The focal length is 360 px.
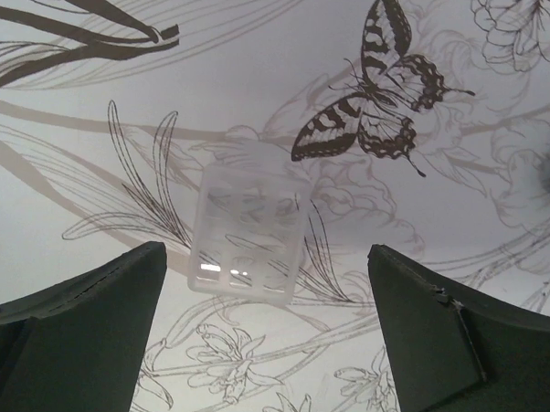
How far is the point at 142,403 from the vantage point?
0.19 m

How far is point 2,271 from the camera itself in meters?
0.18

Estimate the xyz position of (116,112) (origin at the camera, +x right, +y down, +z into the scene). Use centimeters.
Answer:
(-7.7, -4.5, 17.2)

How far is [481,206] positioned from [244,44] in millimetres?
142

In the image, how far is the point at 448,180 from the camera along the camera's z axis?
17.8 centimetres

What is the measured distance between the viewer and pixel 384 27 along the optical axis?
170mm

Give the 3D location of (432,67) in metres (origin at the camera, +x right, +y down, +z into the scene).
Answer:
(0.076, -0.067, 0.172)

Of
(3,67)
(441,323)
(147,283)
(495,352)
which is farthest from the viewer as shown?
(3,67)

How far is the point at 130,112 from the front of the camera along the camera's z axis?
17.2 cm

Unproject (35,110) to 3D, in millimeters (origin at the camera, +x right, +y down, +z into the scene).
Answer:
(-116, -46, 171)

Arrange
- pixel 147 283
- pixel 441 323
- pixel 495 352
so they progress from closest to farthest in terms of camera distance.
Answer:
pixel 495 352
pixel 441 323
pixel 147 283

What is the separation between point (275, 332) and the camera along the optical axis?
18.5 centimetres

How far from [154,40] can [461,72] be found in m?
0.15

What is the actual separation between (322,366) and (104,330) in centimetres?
12.8

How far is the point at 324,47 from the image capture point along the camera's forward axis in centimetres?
17.1

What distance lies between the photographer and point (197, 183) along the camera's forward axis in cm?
17.6

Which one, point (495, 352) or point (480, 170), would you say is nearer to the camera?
point (495, 352)

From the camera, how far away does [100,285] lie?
0.309ft

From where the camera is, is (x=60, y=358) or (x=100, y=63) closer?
(x=60, y=358)

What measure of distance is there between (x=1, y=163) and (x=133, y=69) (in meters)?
0.08

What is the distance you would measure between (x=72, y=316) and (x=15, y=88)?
0.15 metres

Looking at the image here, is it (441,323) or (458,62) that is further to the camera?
(458,62)

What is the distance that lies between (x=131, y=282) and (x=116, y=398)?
3.2 cm
